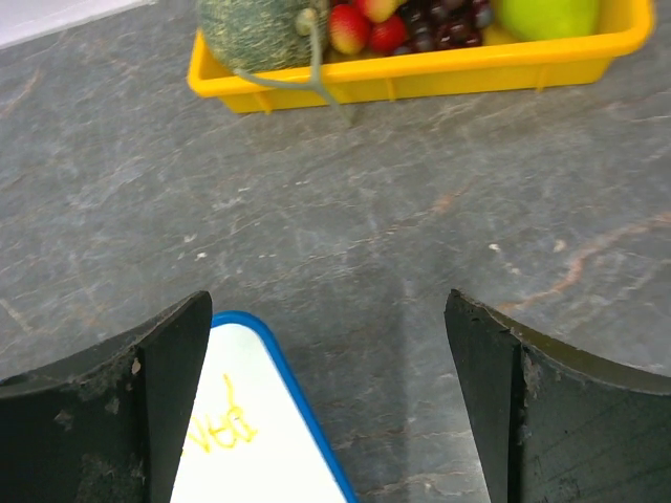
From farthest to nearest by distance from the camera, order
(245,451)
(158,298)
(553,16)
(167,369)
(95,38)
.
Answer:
(95,38) → (158,298) → (553,16) → (245,451) → (167,369)

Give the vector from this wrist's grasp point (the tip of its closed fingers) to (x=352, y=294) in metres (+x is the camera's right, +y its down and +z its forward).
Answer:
(0.018, 0.018, 0.200)

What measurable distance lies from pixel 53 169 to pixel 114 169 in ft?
0.300

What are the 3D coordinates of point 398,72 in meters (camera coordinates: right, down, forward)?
(0.053, -0.145, 0.330)

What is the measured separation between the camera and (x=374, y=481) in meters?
0.307

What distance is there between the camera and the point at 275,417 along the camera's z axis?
0.230 metres

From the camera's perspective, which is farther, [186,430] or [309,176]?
[309,176]

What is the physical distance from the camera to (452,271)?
333mm

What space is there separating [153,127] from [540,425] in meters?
0.485

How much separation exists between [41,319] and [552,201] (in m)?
0.509

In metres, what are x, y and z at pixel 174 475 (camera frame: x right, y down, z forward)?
(-0.045, 0.064, 0.116)

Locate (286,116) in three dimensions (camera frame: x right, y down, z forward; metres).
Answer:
(-0.048, -0.138, 0.417)

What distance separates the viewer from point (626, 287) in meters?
0.298

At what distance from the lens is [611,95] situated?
33.7 centimetres

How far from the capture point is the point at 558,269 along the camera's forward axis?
313 mm

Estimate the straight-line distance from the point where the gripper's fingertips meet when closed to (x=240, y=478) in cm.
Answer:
16.4

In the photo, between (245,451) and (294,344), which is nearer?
(245,451)

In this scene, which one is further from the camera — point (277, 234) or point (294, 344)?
point (277, 234)

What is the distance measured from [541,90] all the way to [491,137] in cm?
6.0

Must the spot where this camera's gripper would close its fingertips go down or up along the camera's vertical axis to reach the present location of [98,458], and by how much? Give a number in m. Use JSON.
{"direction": "down", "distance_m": 0.021}

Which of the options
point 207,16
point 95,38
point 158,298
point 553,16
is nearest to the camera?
point 553,16

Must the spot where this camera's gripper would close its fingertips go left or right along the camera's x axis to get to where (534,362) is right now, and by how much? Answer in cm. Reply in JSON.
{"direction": "right", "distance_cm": 4.5}

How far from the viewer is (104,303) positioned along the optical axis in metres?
0.414

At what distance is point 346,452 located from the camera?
0.318 meters

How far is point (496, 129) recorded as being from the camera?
35.6 centimetres
